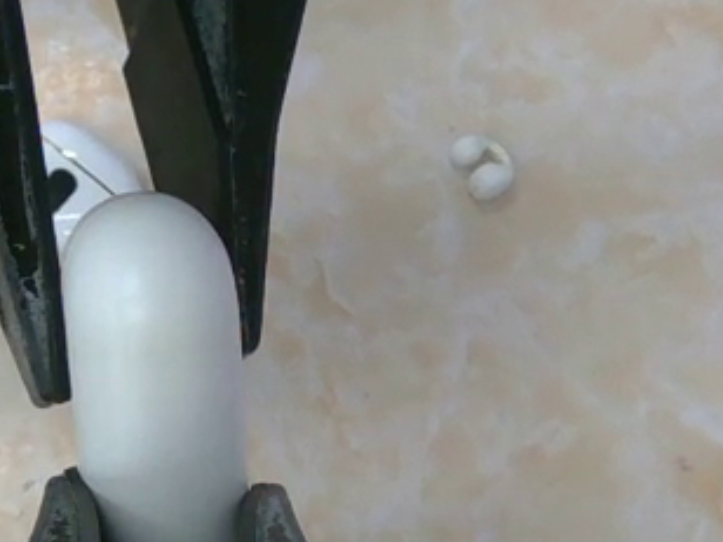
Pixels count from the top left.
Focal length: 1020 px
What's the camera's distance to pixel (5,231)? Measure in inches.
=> 5.3 inches
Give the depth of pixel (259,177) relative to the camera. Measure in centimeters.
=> 15.0 centimeters
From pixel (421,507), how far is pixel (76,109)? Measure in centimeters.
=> 21.5 centimeters
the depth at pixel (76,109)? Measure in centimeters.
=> 41.7 centimeters
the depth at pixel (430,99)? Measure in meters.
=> 0.441 meters
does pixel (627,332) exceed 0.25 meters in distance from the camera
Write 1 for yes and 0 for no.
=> 1
